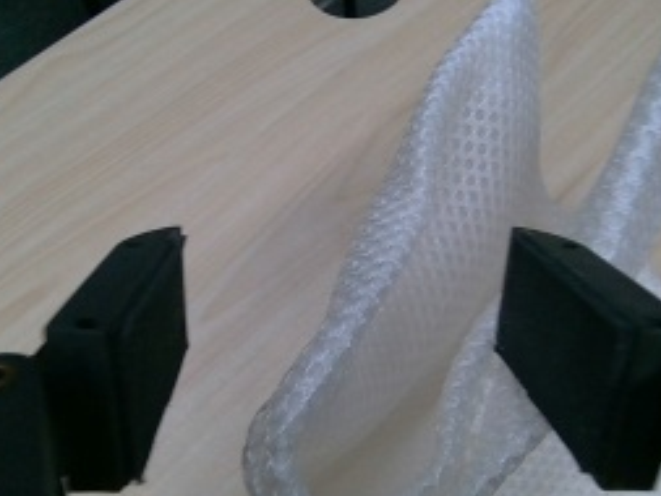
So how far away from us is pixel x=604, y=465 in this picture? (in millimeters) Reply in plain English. Close to 77 mm.
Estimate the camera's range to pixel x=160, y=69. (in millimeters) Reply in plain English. The camera is 275 mm from pixel x=160, y=69.
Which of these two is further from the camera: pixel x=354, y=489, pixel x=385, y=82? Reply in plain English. Pixel x=385, y=82, by depth.
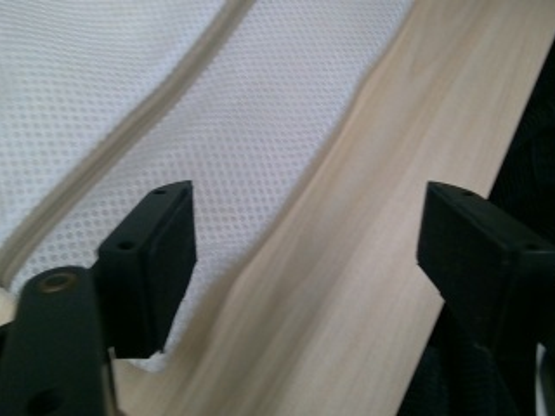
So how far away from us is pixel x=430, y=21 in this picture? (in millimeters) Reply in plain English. Close to 222 mm.
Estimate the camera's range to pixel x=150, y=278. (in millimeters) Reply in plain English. The camera is 76 mm from pixel x=150, y=278.
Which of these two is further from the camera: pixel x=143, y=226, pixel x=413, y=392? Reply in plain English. Pixel x=413, y=392, by depth.
